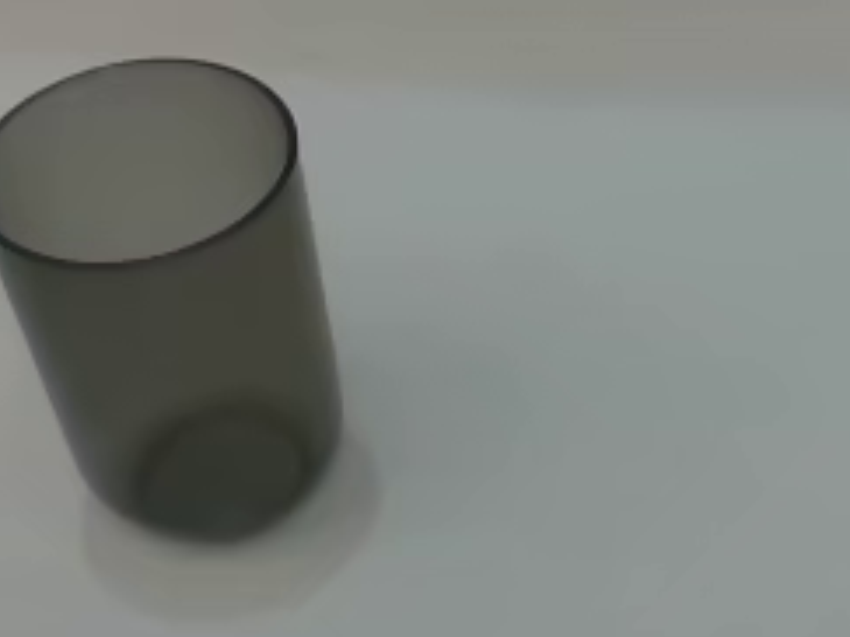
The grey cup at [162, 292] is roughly 6 cm across.
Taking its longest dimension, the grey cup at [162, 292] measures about 11 cm.
